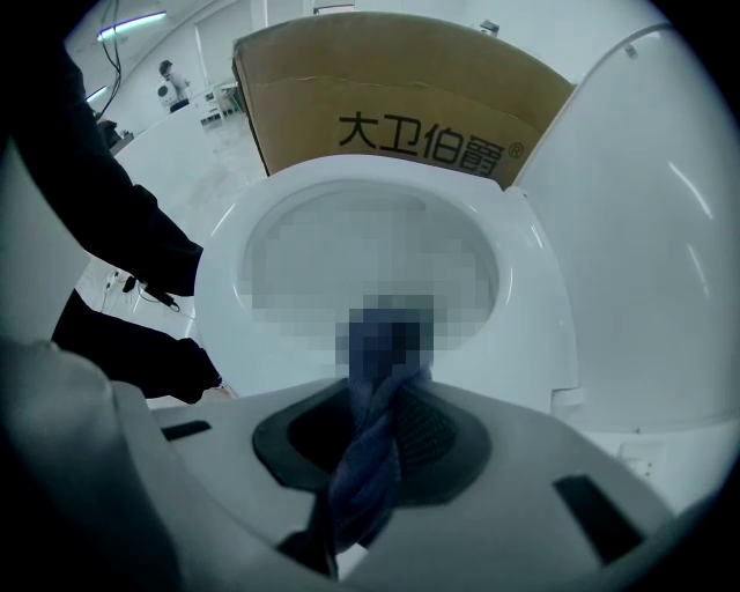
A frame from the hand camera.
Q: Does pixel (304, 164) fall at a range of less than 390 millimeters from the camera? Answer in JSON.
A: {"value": true}
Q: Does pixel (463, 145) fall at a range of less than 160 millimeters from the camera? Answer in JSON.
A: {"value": false}
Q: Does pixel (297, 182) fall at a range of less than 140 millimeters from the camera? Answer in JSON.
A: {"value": false}
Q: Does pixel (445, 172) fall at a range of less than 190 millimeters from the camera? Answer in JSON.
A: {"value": false}
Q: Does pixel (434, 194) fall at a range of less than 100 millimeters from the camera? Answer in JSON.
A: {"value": false}
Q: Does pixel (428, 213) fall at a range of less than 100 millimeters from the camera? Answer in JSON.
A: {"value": false}
